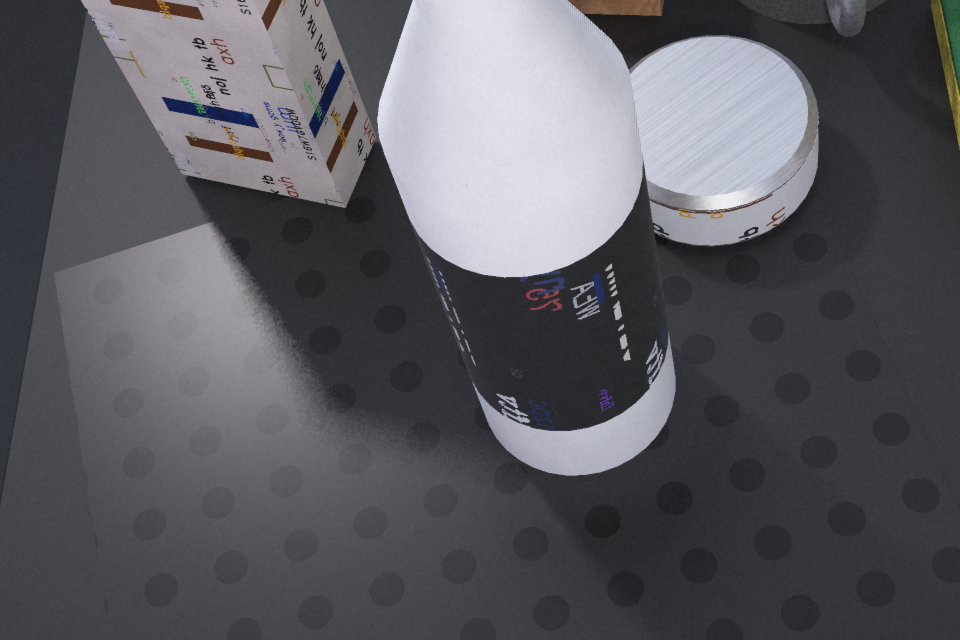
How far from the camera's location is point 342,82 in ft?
2.216

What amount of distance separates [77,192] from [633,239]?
319 mm

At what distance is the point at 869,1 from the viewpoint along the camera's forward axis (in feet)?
2.319

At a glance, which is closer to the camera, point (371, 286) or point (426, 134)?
point (426, 134)

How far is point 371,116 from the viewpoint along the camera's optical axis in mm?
731

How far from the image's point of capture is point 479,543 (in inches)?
24.50

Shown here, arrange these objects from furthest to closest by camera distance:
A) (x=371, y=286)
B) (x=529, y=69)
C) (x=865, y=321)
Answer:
(x=371, y=286) > (x=865, y=321) > (x=529, y=69)

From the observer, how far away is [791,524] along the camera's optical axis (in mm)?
605

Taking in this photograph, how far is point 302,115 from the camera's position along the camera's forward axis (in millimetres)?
649

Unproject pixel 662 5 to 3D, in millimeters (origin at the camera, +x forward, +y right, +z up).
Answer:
(728, 80, 138)

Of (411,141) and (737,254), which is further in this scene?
(737,254)

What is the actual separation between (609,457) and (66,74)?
152.3 cm

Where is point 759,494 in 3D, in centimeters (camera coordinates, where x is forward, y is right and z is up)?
(61.3, 10.3, -6.5)

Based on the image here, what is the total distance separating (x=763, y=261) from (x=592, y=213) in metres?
0.194

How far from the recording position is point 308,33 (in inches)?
25.04

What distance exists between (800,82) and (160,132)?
26.7 cm

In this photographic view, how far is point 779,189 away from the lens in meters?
0.640

